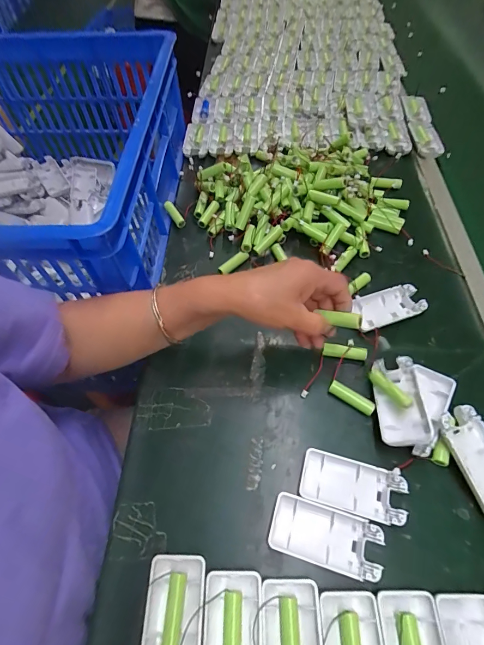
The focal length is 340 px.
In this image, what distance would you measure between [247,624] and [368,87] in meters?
0.907

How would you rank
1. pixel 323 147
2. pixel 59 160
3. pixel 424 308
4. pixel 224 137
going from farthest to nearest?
pixel 59 160, pixel 224 137, pixel 323 147, pixel 424 308

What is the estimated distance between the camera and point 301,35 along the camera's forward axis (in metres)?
0.901

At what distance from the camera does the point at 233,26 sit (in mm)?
980

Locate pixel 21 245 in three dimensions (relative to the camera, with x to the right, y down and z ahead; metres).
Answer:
(-0.212, -0.074, 0.325)

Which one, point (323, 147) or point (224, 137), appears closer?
point (323, 147)

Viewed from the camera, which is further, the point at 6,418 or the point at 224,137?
the point at 224,137

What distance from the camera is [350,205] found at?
1.628 ft

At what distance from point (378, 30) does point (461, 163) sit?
46.5 cm

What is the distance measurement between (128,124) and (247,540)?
73.2 cm

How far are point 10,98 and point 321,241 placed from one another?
662 millimetres

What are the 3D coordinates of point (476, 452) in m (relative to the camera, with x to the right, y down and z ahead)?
(0.227, 0.126, 0.327)

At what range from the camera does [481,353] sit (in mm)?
398

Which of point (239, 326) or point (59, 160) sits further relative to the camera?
point (59, 160)

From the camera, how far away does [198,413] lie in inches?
14.26

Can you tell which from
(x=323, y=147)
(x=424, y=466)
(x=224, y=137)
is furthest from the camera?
(x=224, y=137)

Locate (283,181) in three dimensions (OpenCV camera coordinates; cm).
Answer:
(6.1, -20.5, 49.1)

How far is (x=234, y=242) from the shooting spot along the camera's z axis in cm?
50.0

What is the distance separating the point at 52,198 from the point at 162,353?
0.493 meters

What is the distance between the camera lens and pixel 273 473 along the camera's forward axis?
330 millimetres

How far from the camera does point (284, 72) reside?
2.489ft

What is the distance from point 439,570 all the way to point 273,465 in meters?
0.162

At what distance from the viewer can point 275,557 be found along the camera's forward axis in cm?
29.4
